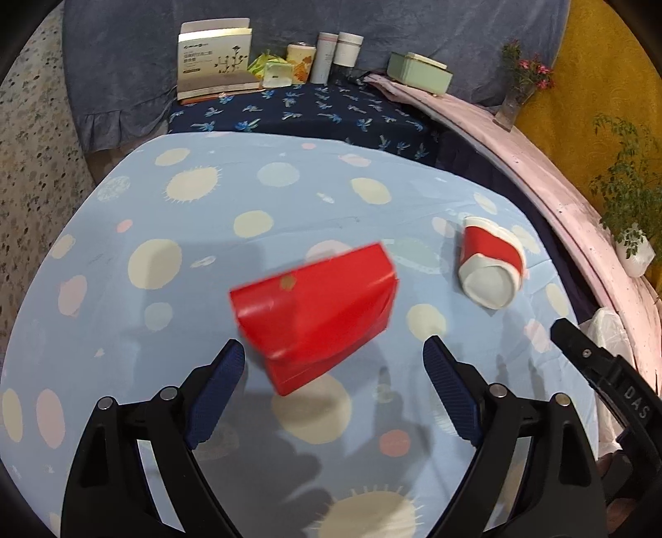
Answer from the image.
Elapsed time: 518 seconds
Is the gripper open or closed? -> Open
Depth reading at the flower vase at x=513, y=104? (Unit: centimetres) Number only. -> 70.3
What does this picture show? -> A gripper's two black jaws reach over a table with a light blue patterned cloth, where a red folded carton and a red and white cup lie, with boxes, containers and plants in the background.
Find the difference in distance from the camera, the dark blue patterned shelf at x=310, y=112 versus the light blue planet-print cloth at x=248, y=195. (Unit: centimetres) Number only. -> 24.6
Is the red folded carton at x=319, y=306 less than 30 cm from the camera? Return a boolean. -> True
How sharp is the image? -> Slightly blurry
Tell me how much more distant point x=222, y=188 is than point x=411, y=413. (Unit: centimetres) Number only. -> 9.3
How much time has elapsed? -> 518 seconds
